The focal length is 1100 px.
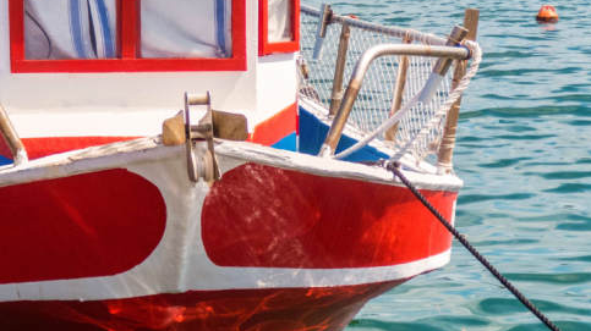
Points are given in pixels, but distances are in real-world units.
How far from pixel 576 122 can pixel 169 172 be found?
10.2 metres

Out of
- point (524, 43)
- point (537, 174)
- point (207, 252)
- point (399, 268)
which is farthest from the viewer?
point (524, 43)

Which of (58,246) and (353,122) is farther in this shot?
(353,122)

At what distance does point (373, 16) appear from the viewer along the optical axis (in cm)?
2295

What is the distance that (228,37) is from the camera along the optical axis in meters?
6.83

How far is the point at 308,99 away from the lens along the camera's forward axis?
32.8ft

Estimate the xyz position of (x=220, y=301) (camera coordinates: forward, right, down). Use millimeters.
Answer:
(5526, -377, 684)

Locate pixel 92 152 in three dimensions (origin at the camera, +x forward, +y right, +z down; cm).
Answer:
(490, -92, -6)

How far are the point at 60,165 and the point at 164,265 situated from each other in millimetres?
703

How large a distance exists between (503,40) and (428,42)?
44.0 ft

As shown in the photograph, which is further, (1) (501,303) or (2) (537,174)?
(2) (537,174)

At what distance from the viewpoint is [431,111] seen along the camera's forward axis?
805 cm

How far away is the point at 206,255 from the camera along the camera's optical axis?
5.23m

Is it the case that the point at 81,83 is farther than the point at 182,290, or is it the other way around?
the point at 81,83

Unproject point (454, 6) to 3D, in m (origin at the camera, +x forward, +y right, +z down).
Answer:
(24.42, 3.43, -3.47)

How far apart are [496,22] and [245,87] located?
16.5 m

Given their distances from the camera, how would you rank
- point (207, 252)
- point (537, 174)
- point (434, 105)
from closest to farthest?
point (207, 252) → point (434, 105) → point (537, 174)

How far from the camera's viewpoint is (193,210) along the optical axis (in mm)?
5007

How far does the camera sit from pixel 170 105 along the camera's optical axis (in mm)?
6786

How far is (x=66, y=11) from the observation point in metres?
6.62

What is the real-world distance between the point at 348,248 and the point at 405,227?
0.52m

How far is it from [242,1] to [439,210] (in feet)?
5.75

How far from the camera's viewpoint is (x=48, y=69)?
6.61 metres
